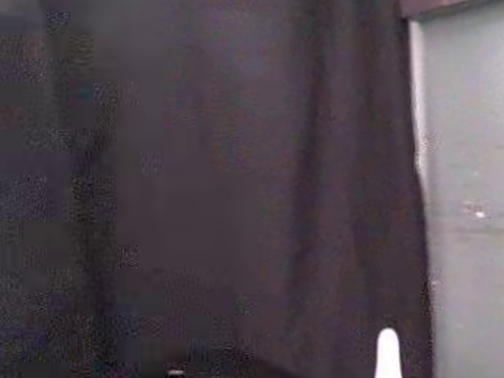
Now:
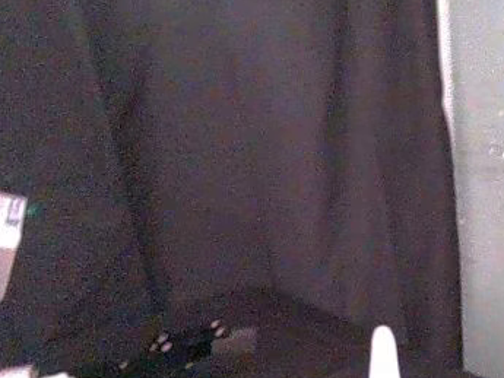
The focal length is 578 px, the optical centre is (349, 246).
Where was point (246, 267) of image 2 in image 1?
[209, 327]
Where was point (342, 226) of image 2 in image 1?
[313, 286]
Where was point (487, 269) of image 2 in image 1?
[462, 333]
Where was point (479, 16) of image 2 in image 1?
[454, 79]
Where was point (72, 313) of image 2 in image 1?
[13, 372]
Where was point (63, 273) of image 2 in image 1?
[7, 327]
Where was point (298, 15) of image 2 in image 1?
[275, 70]
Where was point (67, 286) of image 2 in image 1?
[11, 342]
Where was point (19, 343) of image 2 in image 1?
out of view
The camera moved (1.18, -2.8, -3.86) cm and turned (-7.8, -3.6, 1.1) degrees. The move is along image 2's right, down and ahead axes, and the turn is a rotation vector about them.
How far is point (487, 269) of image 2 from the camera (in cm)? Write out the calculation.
In image 1: (462, 333)
Lens distortion: small
Corrected for the turn = (462, 333) rotated by (7.8, 3.6, -1.1) degrees = (500, 252)
Shift in y = 252 − 269 = -17 px
Pixels from centre = 252 − 246 = 6 px
Depth = (focal length × move down − pixels from centre × move ahead) / shift = (578 × (-2.8) − 6 × (-3.86)) / (-17) = (-1618.4 − (-23.16)) / (-17) = -1595.24 / (-17) = 93.8 cm
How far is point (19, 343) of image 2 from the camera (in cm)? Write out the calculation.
In image 1: out of view, so can't triangulate
Depth by eye ≈ 77.5 cm
